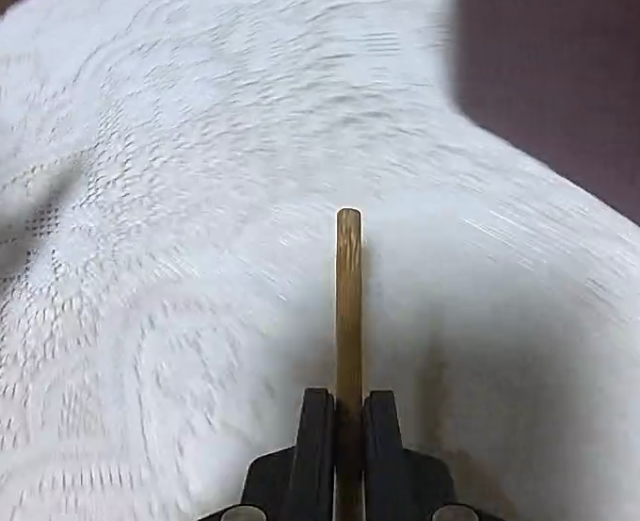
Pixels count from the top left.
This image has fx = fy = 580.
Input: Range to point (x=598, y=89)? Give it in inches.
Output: about 5.4 inches
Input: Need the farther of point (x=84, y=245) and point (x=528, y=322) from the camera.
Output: point (x=84, y=245)
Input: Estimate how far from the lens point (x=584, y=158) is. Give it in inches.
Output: about 6.4 inches
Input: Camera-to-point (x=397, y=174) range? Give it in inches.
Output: about 7.2 inches
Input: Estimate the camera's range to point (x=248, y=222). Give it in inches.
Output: about 7.2 inches
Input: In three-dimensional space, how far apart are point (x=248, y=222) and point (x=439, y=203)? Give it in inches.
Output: about 2.4 inches
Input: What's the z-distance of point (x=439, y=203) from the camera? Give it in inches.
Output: about 7.0 inches
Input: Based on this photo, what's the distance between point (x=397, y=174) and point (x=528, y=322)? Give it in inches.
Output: about 2.5 inches
